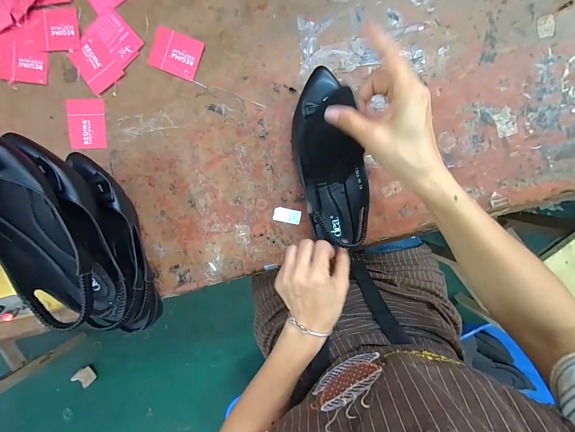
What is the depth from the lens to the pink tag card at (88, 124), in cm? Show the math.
Edges: (86, 99), (86, 149)
Real span across the view ≈ 7.6 cm
Apparent span = 149 - 99 = 50 px
Focal length ≈ 260 px
Distance = focal length * real span / apparent span = 260 * 7.6 / 50 = 39.5 cm
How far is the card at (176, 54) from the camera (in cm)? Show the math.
Edges: (152, 44), (199, 63)
Real span across the view ≈ 7.2 cm
Apparent span = sqrt((199 - 152)^2 + (63 - 44)^2) = 51 px
Distance = focal length * real span / apparent span = 260 * 7.2 / 51 = 36.7 cm
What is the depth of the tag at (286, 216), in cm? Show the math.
Edges: (273, 212), (301, 218)
Real span across the view ≈ 4.2 cm
Apparent span = sqrt((301 - 273)^2 + (218 - 212)^2) = 29 px
Distance = focal length * real span / apparent span = 260 * 4.2 / 29 = 37.7 cm
